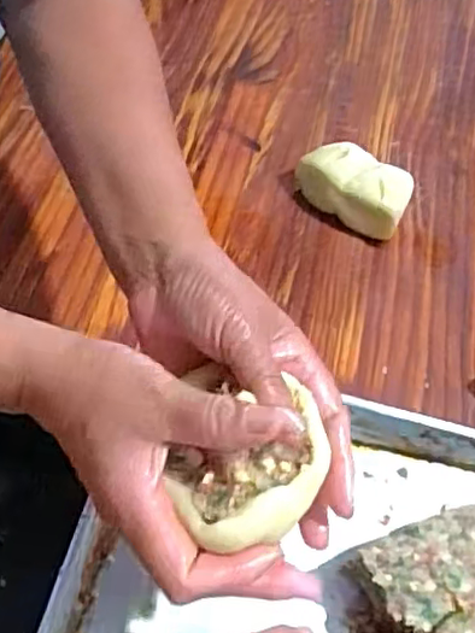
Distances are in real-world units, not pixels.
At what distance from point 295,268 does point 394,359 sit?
0.364ft

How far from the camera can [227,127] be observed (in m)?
0.672

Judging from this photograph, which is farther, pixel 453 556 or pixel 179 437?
pixel 453 556

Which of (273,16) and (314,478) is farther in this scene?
(273,16)

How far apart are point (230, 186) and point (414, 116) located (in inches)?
8.54

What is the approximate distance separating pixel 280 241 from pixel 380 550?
10.20 inches

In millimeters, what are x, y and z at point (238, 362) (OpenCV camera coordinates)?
(0, 21, 339)

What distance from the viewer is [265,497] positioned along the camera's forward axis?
319 mm

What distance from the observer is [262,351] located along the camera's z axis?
33.9 centimetres

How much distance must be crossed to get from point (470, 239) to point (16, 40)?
420 mm

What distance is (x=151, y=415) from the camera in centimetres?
31.2

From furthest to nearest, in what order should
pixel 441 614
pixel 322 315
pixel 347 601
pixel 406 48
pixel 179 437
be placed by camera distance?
pixel 406 48 → pixel 322 315 → pixel 347 601 → pixel 441 614 → pixel 179 437

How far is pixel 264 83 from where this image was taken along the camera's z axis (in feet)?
2.310

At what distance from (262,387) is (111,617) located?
0.802 feet

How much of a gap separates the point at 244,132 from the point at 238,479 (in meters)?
0.427

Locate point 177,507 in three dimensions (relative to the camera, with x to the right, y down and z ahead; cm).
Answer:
(-2.7, 8.3, 32.3)

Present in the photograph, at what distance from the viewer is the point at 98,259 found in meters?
0.564

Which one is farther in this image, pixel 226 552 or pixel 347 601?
pixel 347 601

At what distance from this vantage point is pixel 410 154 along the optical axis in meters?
0.677

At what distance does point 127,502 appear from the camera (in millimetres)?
313

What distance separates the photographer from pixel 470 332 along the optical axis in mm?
574

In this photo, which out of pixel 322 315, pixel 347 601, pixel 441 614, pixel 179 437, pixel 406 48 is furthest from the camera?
pixel 406 48

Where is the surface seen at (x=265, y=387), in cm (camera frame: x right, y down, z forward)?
(1.3, 3.2, 33.2)
